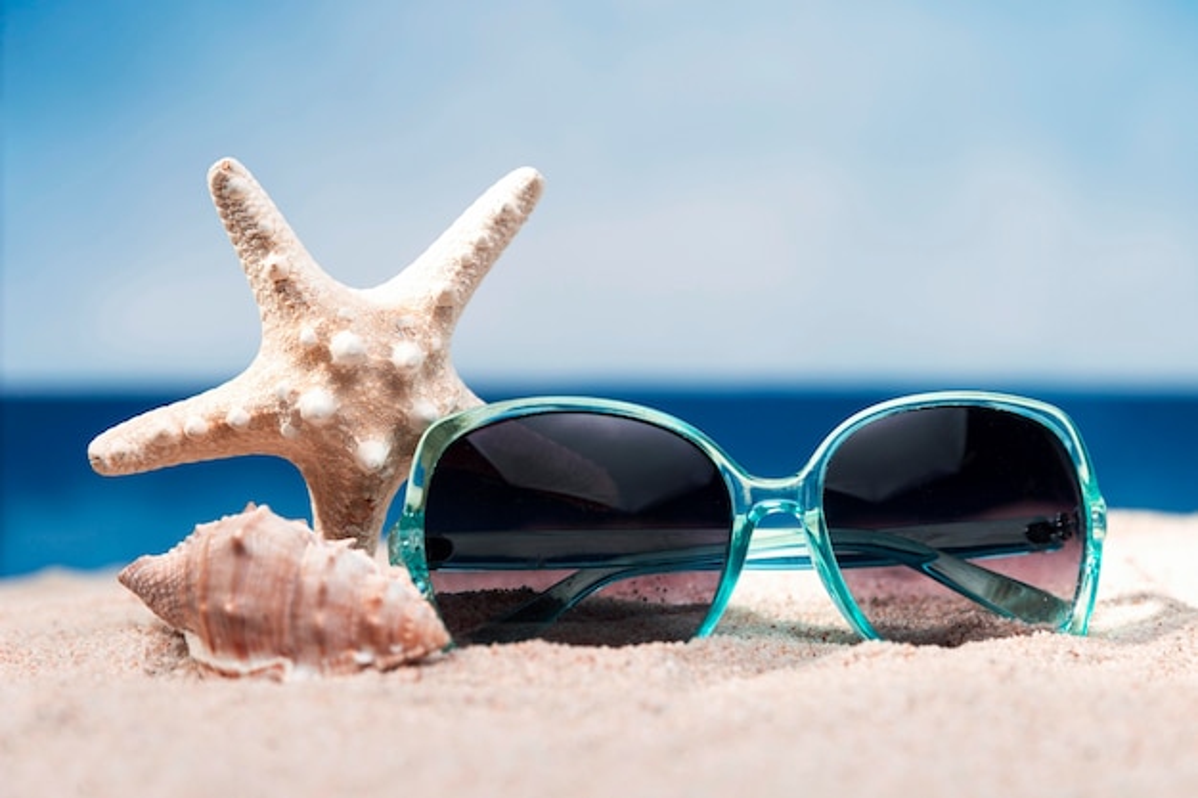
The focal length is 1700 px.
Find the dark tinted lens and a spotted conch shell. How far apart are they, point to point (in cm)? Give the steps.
Dark tinted lens: pixel (575, 531), depth ≈ 34.8 cm
Spotted conch shell: pixel (284, 601), depth ≈ 30.3 cm
Difference in the image plane ≈ 5.2 cm
Depth difference = 34.8 - 30.3 = 4.5 cm
Total distance = √(difference in the image plane² + depth difference²) = √(5.2² + 4.5²) = 6.9 cm
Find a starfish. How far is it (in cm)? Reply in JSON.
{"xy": [330, 358], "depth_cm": 35.7}
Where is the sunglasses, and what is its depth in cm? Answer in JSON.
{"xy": [705, 519], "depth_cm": 35.2}
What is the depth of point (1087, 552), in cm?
36.1
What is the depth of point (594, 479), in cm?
34.9
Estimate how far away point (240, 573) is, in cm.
30.7
